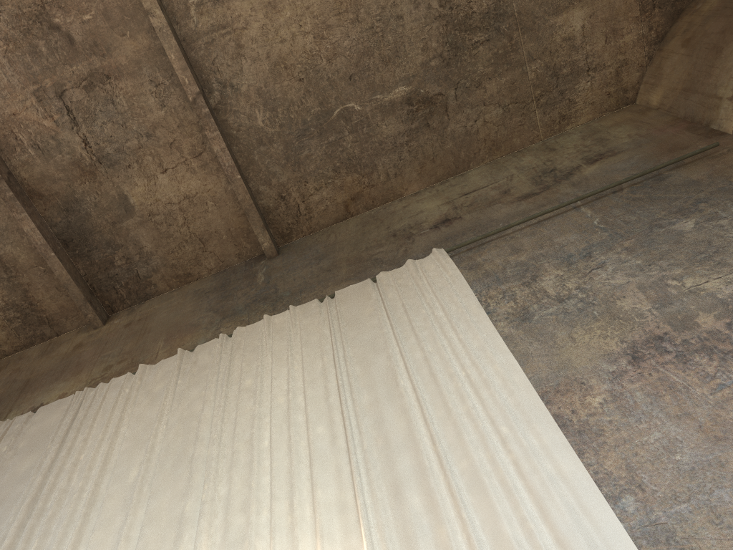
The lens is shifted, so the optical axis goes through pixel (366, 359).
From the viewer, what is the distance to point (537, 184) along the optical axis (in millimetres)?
8938

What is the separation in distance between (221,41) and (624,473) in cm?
807

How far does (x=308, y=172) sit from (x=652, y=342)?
21.3ft

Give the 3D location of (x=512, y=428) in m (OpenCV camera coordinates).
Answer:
(1.13, 0.53, 4.87)

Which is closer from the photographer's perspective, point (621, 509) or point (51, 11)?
point (621, 509)

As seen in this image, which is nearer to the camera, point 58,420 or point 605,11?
point 58,420

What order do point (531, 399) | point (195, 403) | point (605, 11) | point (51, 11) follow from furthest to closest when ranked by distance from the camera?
1. point (605, 11)
2. point (51, 11)
3. point (195, 403)
4. point (531, 399)

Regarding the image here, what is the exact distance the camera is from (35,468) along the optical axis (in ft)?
23.3

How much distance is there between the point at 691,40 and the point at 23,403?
11.0 meters

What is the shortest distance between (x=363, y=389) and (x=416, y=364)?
22.0 inches

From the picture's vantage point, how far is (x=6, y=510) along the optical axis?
6.57m

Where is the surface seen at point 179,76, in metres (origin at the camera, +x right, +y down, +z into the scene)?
(-2.63, -3.99, 8.84)

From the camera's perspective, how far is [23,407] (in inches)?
355

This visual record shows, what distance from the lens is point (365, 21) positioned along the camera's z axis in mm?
9111

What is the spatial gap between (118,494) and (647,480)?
4686 mm

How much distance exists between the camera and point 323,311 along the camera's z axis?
7787 millimetres

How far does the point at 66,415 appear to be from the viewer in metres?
7.94

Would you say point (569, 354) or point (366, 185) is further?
point (366, 185)

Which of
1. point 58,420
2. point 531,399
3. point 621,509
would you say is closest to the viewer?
point 621,509

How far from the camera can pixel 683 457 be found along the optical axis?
4297 mm

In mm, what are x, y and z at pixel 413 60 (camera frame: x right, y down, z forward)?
(704, -4499, 9452)

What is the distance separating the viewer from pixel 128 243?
10.3 metres

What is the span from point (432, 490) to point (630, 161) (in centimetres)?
610
